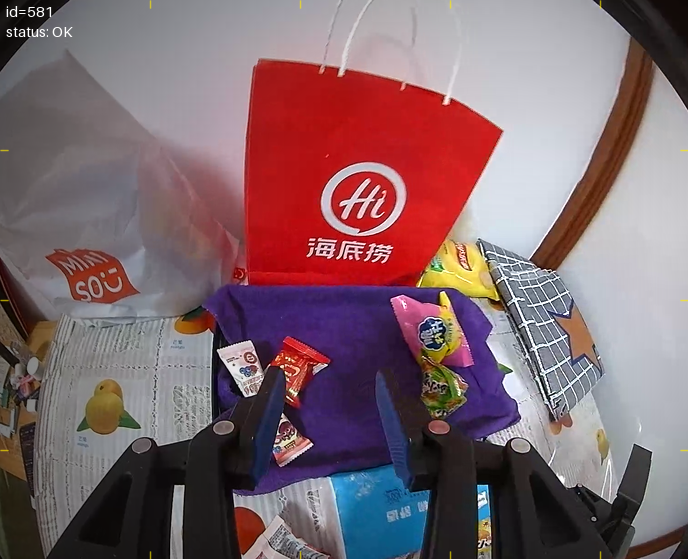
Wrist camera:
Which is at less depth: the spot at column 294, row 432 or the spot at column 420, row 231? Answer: spot at column 294, row 432
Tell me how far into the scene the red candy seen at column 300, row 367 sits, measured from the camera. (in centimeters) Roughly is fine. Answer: 27
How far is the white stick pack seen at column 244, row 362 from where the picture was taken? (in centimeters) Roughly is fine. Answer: 24
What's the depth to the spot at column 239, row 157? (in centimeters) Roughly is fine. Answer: 31
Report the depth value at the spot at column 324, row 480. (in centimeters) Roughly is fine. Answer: 19
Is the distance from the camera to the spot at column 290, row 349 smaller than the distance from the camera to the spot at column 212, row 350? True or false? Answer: False
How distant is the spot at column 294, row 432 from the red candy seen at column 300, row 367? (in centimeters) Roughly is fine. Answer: 7
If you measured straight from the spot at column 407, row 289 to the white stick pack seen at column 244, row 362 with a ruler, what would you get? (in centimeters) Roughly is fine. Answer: 23
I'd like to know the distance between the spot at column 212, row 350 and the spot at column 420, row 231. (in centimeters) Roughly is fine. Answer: 25
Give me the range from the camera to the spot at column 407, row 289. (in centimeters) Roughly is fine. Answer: 37
